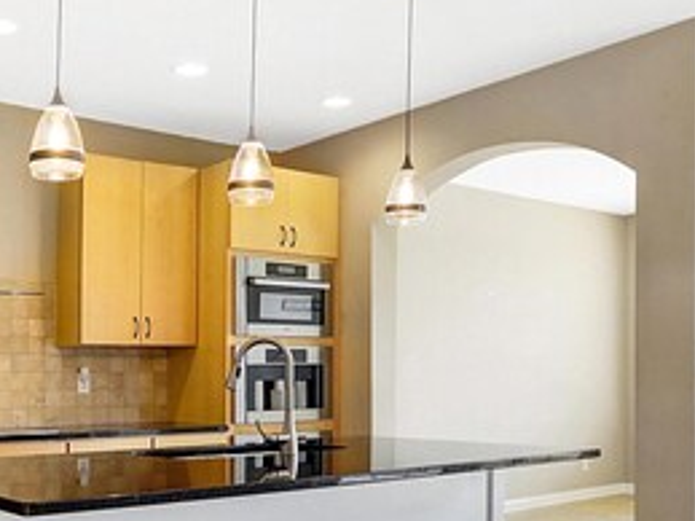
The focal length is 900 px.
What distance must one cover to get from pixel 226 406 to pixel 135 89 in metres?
1.83

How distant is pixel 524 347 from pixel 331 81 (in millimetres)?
3991

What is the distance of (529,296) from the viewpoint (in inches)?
325

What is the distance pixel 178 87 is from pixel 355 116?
3.84 ft

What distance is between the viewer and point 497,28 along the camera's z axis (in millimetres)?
4278

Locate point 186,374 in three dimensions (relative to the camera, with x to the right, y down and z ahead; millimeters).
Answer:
(-981, 692, 5345)

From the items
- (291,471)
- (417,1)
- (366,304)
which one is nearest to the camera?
(291,471)

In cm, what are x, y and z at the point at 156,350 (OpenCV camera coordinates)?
(-118, 56, 544)

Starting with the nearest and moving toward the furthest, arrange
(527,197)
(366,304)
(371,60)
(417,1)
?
(417,1), (371,60), (366,304), (527,197)

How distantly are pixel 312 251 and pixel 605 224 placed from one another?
456 cm

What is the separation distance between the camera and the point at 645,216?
442 centimetres

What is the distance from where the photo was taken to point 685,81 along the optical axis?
4.33m

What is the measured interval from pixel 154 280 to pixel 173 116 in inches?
39.7

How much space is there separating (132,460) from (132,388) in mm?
2721

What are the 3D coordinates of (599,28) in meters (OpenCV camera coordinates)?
(1.08, -1.00, 4.35)

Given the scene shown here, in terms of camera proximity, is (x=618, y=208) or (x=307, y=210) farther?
(x=618, y=208)

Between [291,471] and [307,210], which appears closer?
[291,471]

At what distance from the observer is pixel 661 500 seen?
4.18 meters

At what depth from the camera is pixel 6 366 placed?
474 centimetres

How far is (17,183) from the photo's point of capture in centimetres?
493

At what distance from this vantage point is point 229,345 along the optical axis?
5061 millimetres

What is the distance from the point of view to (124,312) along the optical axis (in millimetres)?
4951
